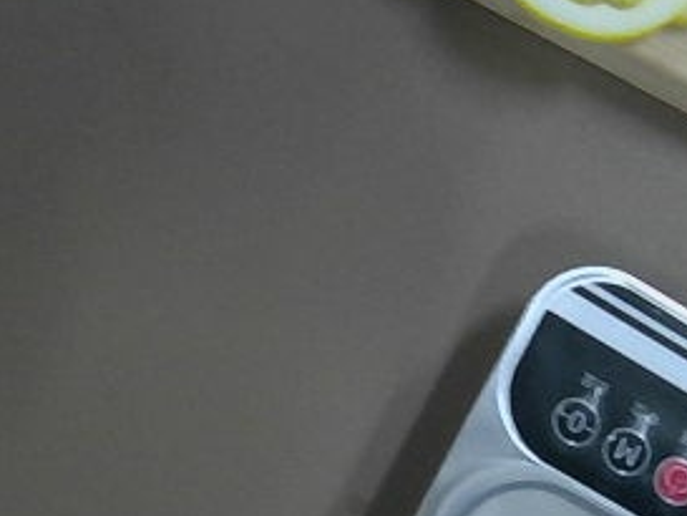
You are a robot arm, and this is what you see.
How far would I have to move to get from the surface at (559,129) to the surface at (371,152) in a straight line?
Straight line: 0.051 m.
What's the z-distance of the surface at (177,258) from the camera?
Looks like 0.296 m.
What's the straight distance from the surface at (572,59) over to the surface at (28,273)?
That's roughly 0.152 m.
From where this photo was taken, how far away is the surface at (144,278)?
It's 0.295 m away.
